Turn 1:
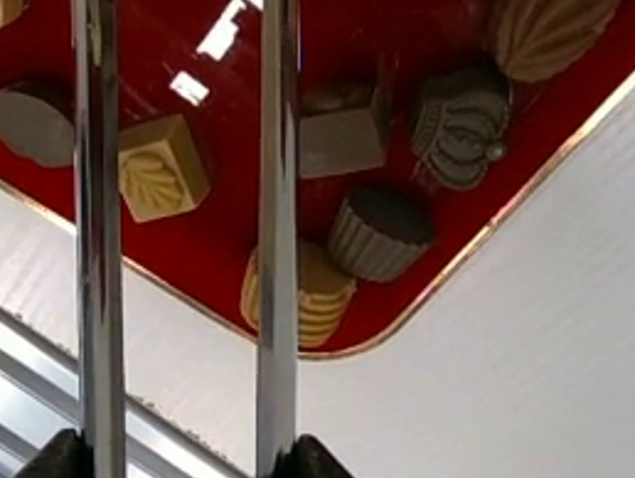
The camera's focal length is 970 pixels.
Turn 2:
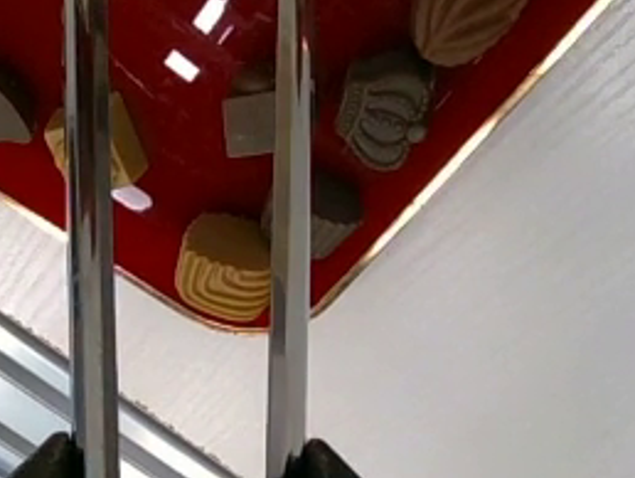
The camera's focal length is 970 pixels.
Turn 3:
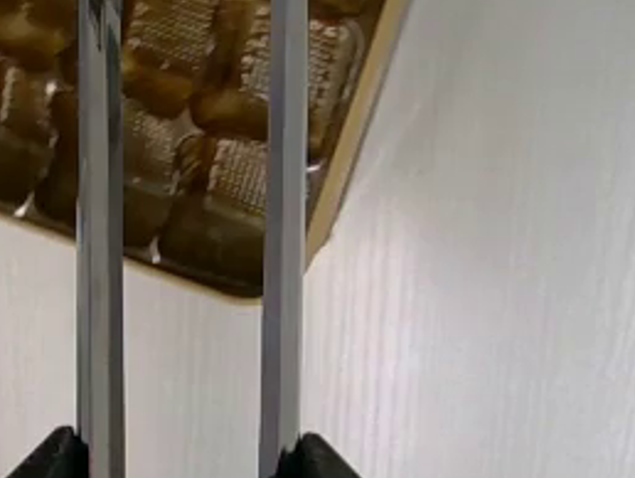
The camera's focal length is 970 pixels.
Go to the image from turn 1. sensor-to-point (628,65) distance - 22 centimetres.
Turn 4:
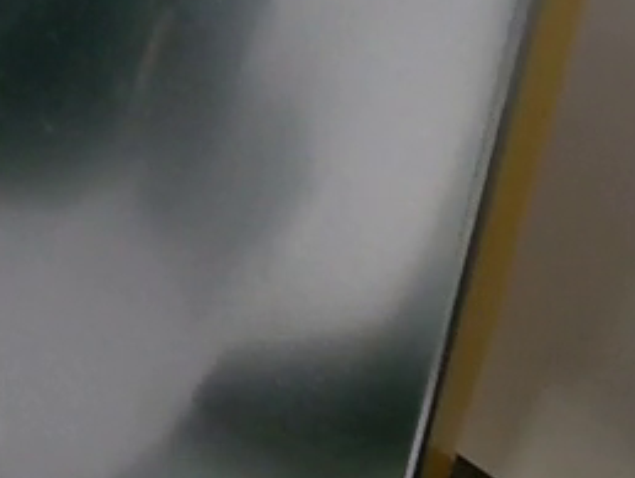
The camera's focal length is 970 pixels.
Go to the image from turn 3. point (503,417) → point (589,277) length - 6 centimetres.
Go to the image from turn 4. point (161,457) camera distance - 17 centimetres.
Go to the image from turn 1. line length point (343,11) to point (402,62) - 2 centimetres.
